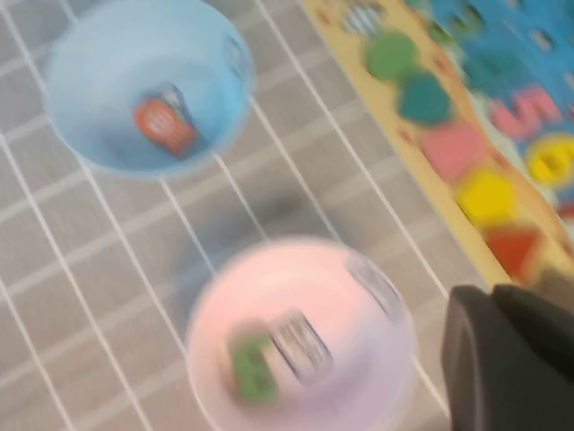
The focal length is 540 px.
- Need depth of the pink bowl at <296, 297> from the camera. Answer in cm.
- 33.9 centimeters
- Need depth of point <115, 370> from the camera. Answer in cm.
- 32.5 centimeters
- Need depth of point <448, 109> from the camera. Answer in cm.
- 36.4 centimeters
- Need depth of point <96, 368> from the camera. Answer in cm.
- 32.6 centimeters
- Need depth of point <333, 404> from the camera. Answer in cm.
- 31.4 centimeters
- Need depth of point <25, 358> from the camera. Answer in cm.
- 32.8 centimeters
